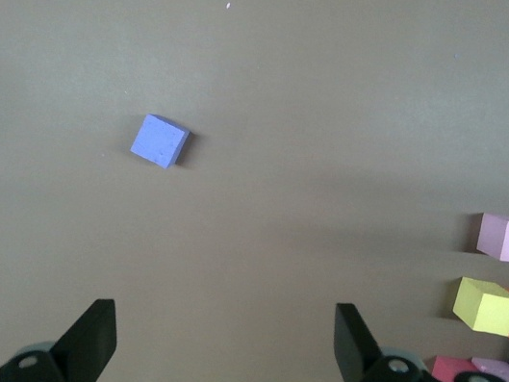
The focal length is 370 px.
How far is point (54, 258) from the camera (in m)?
0.627
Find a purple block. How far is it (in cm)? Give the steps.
Position in the image: (159, 140)
Opposite edges: (150, 160), (170, 120)
Size in pixels = √((170 - 150)² + (160 - 120)²) = 45 px
Real size ≈ 6.6 cm
Distance = focal length · real size / size in pixels = 370 · 6.6 / 45 = 54.3 cm
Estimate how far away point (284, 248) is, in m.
0.623
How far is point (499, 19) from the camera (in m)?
0.571
